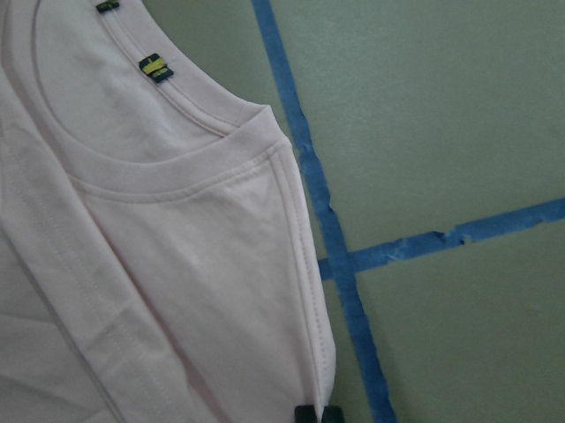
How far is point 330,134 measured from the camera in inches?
8.81

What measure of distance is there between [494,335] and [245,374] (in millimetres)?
118

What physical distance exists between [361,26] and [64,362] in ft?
0.794

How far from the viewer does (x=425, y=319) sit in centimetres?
19.5

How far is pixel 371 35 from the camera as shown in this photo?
243 millimetres

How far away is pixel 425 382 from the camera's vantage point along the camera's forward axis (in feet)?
0.615

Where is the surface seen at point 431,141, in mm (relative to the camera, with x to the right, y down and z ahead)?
(80, -37, 221)

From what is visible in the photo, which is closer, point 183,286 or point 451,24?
point 183,286

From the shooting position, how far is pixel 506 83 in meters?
0.232

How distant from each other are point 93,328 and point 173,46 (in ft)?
0.534

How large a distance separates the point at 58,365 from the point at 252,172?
5.15 inches

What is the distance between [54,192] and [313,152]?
13.9 centimetres

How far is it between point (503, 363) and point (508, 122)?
0.126 meters

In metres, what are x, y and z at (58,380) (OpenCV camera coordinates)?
(-0.105, 0.080, 0.191)

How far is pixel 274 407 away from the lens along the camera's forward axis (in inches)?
7.10

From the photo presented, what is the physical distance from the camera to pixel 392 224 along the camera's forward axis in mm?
209

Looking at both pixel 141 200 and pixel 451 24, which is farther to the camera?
pixel 451 24

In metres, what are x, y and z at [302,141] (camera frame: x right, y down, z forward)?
(0.010, -0.038, 0.223)

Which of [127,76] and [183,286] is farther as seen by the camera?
[127,76]

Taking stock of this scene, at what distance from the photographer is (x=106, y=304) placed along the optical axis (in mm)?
198

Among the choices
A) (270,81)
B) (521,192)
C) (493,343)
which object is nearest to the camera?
(493,343)

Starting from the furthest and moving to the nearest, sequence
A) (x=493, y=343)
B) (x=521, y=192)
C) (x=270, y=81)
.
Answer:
1. (x=270, y=81)
2. (x=521, y=192)
3. (x=493, y=343)

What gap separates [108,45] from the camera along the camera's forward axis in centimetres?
24.2
